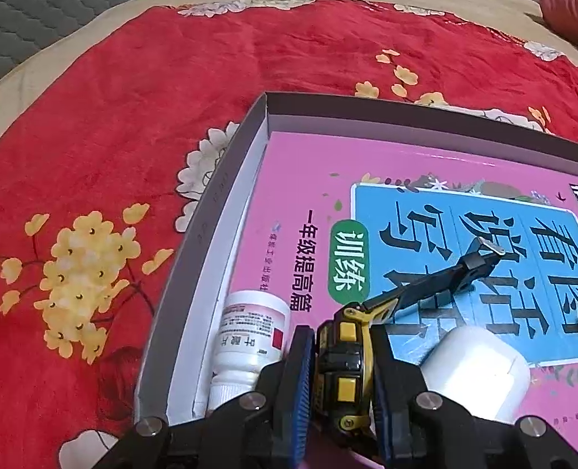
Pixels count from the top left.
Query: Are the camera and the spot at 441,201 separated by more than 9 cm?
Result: yes
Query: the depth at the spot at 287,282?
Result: The spot at 287,282 has a depth from the camera of 15.8 cm.
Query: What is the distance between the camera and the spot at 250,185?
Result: The camera sees the spot at 250,185 at a depth of 20.0 cm.
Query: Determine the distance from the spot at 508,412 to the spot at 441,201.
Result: From the spot at 508,412 to the spot at 441,201 it is 13.0 cm.
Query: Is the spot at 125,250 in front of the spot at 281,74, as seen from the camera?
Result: yes
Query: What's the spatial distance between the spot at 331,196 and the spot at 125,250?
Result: Straight-line distance, the spot at 331,196 to the spot at 125,250: 12.2 cm.
